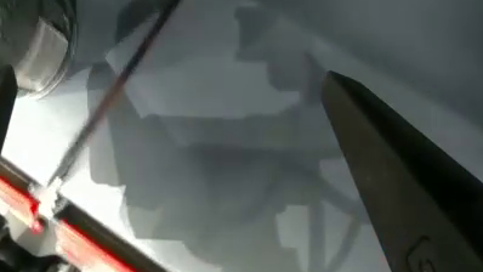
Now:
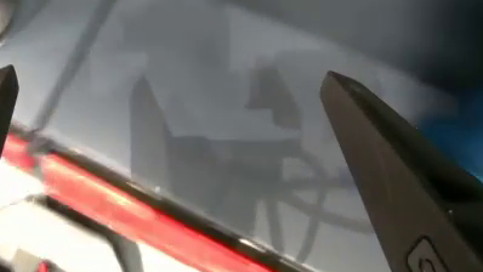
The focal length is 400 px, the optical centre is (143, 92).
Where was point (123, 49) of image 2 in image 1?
[201, 97]
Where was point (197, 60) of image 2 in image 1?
[300, 130]
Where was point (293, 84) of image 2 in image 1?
hidden
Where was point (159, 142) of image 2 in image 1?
[235, 237]
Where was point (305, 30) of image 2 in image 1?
[456, 111]
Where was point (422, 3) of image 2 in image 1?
out of view
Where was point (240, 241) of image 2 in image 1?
out of view
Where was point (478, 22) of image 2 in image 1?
out of view
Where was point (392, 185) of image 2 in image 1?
on the gripper
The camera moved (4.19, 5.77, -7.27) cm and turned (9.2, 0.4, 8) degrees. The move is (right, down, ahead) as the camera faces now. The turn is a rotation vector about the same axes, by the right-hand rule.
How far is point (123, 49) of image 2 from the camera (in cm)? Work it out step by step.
Match in image 1: (201, 97)
Lens distortion: small
Corrected for the turn = (201, 97) rotated by (-9.2, -0.4, -8) degrees = (204, 154)
Shift in y = 154 - 49 = 105 px
Pixels from centre = 154 - 92 = 62 px
Depth = (focal length * move down - pixels from centre * move ahead) / shift = (400 * 5.77 - 62 * (-7.27)) / 105 = (2308 - (-450.74)) / 105 = 2758.74 / 105 = 26.3 cm
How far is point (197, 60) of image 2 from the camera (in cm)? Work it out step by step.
Match in image 1: (300, 130)
Lens distortion: small
Corrected for the turn = (300, 130) rotated by (-9.2, -0.4, -8) degrees = (309, 173)
Shift in y = 173 - 60 = 113 px
Pixels from centre = 173 - 92 = 81 px
Depth = (focal length * move down - pixels from centre * move ahead) / shift = (400 * 5.77 - 81 * (-7.27)) / 113 = (2308 - (-588.87)) / 113 = 2896.87 / 113 = 25.6 cm
